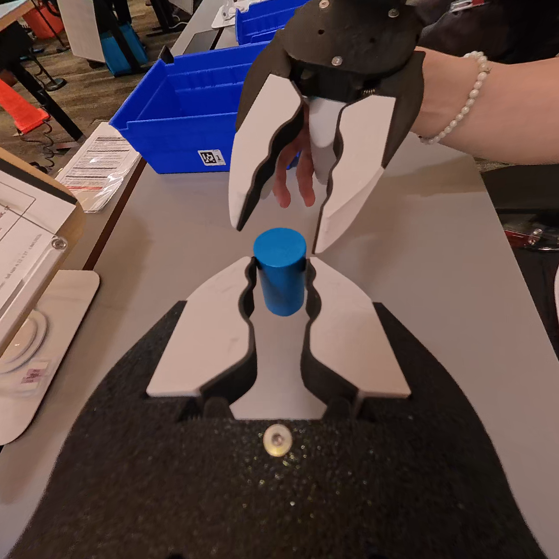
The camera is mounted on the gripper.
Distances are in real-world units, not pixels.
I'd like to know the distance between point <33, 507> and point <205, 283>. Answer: 13.5 inches.
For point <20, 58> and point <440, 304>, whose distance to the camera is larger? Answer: Point <20, 58>.
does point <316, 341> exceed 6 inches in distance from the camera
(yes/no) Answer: No.
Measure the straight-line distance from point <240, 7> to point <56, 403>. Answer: 52.0 inches.
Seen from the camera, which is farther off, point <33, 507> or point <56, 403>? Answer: Point <56, 403>.
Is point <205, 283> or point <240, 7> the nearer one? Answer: Point <205, 283>.
